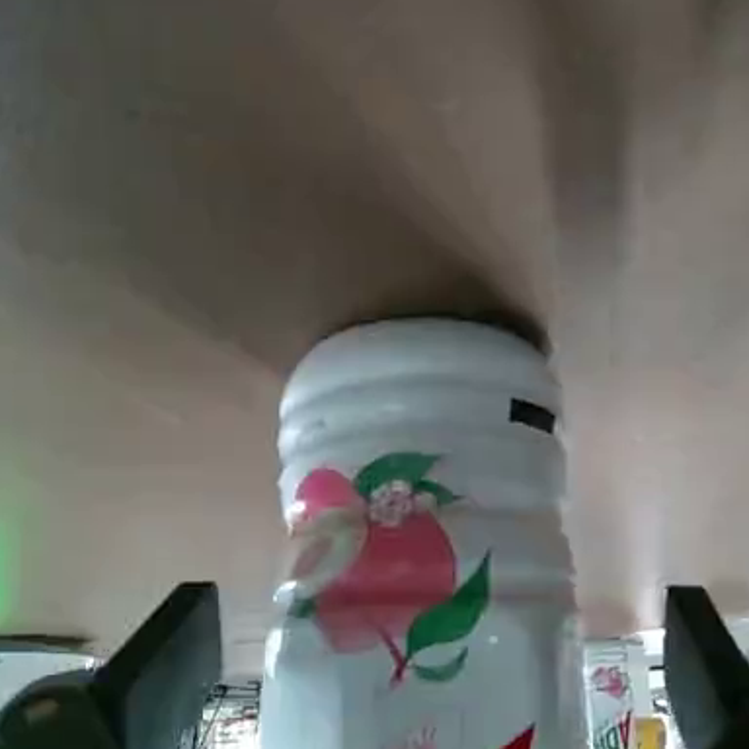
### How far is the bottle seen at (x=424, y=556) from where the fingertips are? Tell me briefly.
From the fingertips, the distance to the bottle seen at (x=424, y=556) comes to 1.0in.

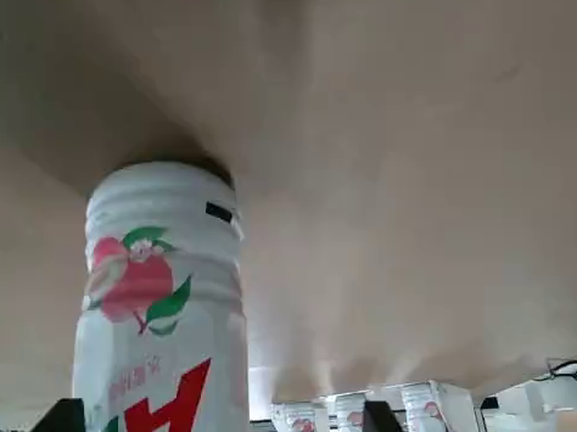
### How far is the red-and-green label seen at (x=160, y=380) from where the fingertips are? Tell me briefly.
From the fingertips, the distance to the red-and-green label seen at (x=160, y=380) comes to 0.9in.

